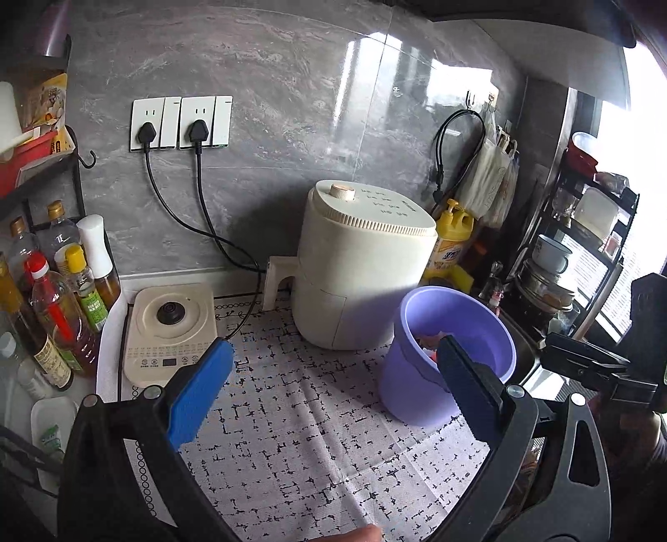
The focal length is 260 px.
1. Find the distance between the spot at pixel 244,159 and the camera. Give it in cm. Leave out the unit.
40.5
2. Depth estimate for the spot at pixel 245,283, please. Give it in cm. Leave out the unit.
53.2
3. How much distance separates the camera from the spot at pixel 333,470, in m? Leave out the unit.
0.268
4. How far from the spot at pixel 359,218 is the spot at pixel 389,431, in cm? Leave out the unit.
32.3
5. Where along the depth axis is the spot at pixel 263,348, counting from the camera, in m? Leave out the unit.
0.427
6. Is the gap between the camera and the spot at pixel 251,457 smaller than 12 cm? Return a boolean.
false
